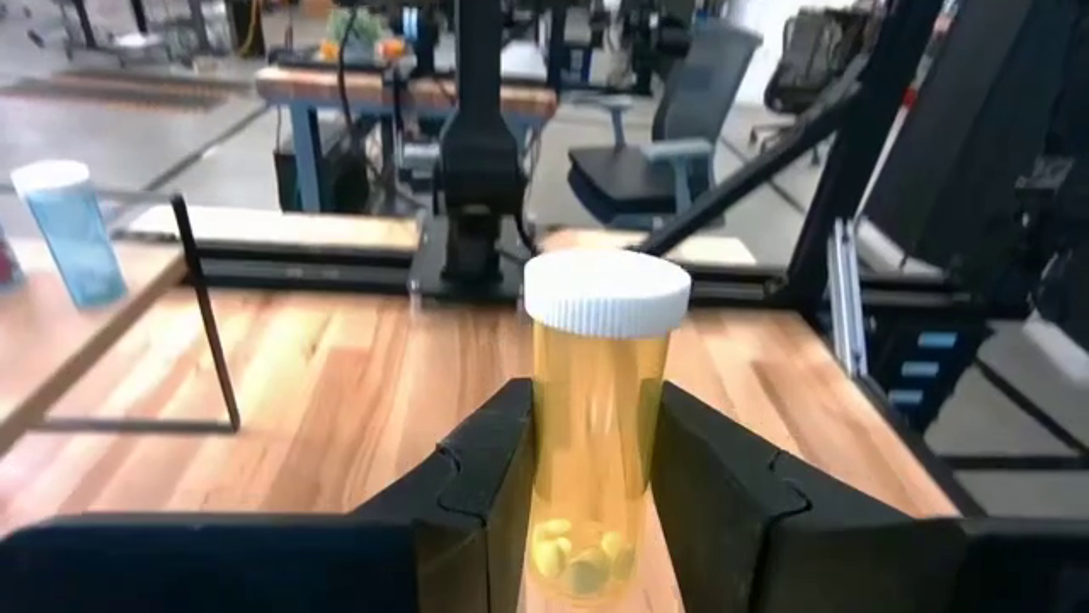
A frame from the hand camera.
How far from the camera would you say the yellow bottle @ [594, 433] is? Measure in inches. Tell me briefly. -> The camera is separated from the yellow bottle @ [594, 433] by 3.6 inches.
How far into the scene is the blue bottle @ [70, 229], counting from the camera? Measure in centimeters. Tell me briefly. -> The camera sees the blue bottle @ [70, 229] at a depth of 24.8 centimeters.
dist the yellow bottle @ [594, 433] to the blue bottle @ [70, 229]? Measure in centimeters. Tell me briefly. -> A string stretched from the yellow bottle @ [594, 433] to the blue bottle @ [70, 229] would measure 28.1 centimeters.
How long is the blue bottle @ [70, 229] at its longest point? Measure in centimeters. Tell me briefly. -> The actual length of the blue bottle @ [70, 229] is close to 6.9 centimeters.
